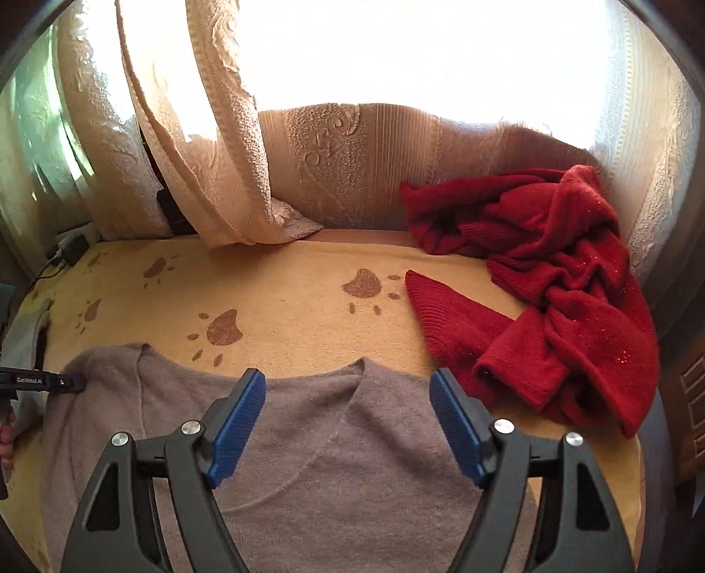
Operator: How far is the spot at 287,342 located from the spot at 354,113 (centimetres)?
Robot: It's about 25.1 cm.
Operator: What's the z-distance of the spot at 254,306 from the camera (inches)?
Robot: Roughly 10.5 in from the viewpoint.
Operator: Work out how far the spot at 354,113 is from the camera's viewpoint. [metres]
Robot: 0.246 m, roughly.
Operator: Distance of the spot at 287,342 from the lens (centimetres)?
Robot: About 23.9 cm.
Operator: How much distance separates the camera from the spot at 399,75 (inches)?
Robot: Somewhere near 8.1 in.
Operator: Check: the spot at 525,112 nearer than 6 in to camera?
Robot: Nope.
